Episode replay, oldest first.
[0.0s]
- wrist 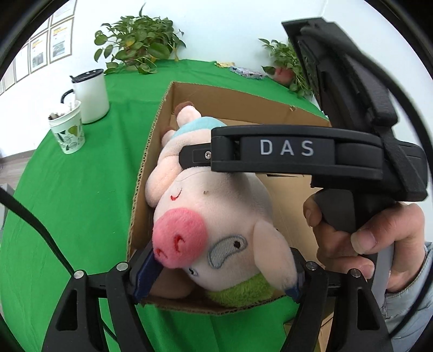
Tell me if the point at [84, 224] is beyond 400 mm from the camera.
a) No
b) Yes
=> a) No
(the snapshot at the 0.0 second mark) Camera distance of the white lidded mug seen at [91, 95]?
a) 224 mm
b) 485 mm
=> a) 224 mm
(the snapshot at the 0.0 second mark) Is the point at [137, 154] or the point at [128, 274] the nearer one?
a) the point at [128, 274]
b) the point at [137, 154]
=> a) the point at [128, 274]
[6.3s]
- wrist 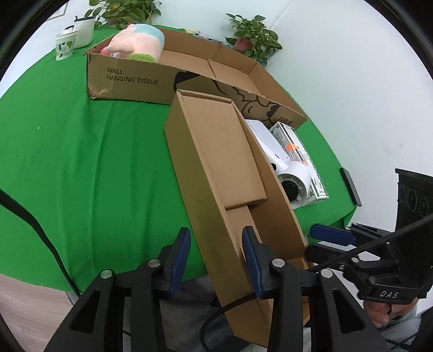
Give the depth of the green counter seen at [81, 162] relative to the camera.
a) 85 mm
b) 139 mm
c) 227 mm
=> b) 139 mm
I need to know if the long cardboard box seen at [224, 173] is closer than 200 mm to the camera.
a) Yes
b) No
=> a) Yes
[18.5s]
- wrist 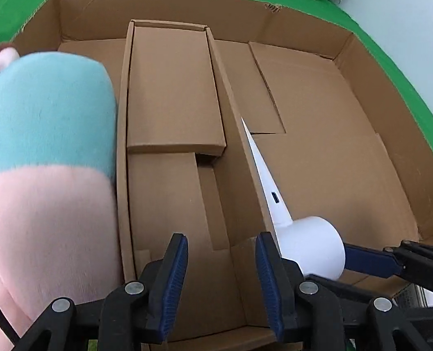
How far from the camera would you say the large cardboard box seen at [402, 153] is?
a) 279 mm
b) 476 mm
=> a) 279 mm
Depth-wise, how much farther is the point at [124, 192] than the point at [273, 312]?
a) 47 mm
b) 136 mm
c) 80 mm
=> a) 47 mm
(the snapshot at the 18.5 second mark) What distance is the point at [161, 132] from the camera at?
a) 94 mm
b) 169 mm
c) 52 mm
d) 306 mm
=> b) 169 mm
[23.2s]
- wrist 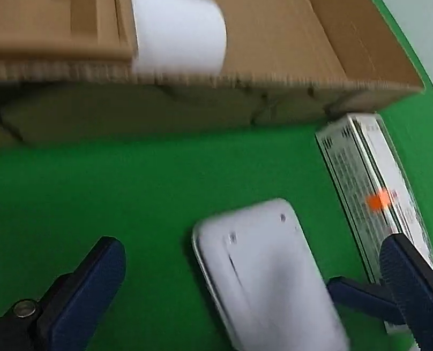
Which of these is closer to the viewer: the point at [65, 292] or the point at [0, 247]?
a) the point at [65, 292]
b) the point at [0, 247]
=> a) the point at [65, 292]
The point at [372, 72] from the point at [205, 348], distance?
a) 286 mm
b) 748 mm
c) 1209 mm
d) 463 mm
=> a) 286 mm
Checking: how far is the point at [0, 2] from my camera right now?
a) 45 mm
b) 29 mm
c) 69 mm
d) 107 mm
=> d) 107 mm
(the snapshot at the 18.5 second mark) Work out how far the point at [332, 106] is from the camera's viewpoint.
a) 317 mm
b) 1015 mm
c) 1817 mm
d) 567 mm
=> a) 317 mm
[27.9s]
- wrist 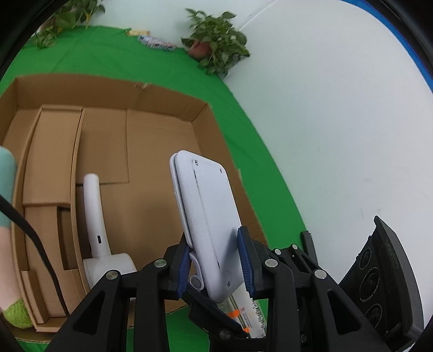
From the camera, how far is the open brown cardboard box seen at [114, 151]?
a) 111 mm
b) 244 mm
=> b) 244 mm
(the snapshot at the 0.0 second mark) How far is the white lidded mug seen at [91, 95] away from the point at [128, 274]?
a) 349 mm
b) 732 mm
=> a) 349 mm
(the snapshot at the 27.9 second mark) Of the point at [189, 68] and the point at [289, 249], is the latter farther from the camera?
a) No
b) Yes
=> a) No
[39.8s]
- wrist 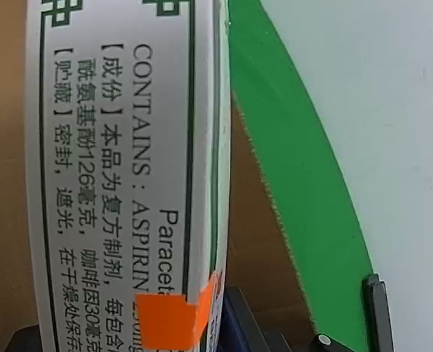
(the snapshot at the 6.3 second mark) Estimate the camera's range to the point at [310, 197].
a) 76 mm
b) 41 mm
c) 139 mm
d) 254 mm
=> d) 254 mm
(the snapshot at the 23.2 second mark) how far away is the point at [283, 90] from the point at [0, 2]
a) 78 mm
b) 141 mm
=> b) 141 mm
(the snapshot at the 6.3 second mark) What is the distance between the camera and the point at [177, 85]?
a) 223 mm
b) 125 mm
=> a) 223 mm
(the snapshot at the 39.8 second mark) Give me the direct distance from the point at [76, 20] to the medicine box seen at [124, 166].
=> 29 mm
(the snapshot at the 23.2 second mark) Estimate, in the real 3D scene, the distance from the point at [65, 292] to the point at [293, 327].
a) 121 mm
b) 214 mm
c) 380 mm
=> a) 121 mm
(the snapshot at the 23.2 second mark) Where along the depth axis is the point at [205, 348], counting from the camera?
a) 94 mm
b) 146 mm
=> b) 146 mm
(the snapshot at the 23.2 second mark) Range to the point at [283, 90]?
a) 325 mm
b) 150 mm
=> b) 150 mm
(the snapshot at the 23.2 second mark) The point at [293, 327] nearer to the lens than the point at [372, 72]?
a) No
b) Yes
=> b) Yes
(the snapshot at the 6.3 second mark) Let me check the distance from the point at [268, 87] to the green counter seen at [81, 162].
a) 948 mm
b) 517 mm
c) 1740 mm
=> b) 517 mm
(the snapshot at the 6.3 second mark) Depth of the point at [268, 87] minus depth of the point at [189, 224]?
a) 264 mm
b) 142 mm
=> a) 264 mm
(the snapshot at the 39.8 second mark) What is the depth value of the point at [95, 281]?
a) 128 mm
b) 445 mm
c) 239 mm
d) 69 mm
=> d) 69 mm
